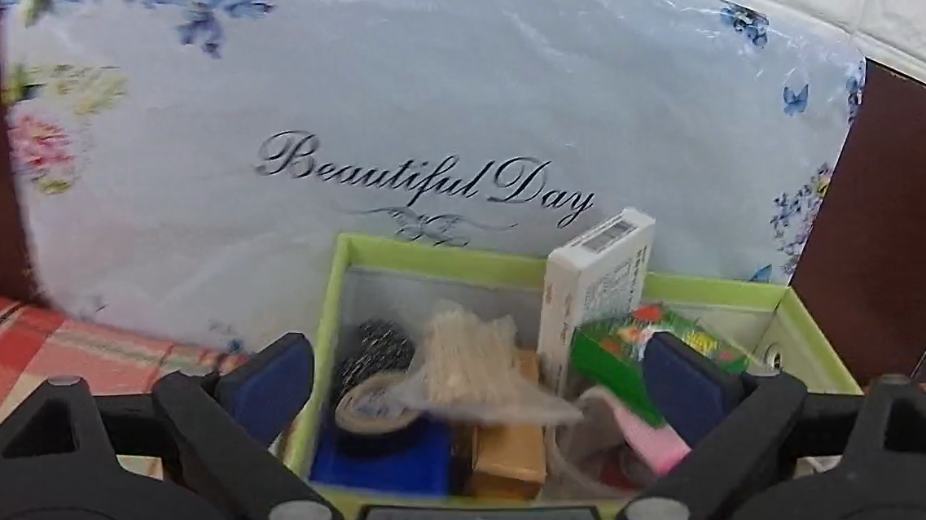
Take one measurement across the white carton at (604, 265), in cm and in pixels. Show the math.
Physical size ≈ 8.7 cm
Endpoints: (537, 346), (647, 215)
Apparent size = √((647 − 537)² + (346 − 215)²) = 171 px
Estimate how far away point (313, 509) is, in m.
0.061
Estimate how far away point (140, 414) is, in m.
0.083
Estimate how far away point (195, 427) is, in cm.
7.7
